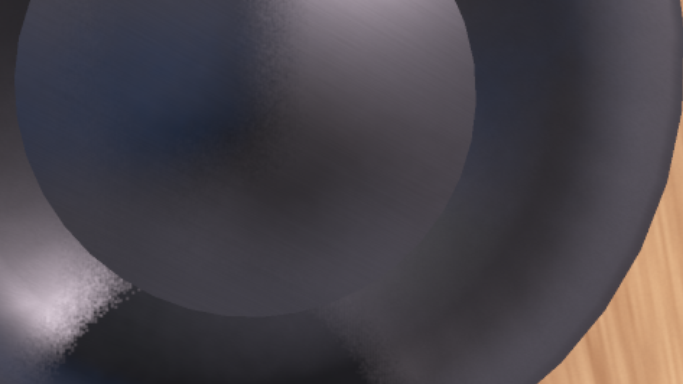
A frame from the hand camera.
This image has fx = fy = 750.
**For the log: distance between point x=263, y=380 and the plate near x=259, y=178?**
approximately 5.0 cm

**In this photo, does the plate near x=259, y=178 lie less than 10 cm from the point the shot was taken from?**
no

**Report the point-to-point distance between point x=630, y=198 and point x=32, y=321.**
approximately 13.8 cm

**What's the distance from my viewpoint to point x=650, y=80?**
approximately 15.8 cm

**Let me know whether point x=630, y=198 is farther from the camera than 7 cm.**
yes

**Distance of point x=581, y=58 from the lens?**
approximately 16.1 cm

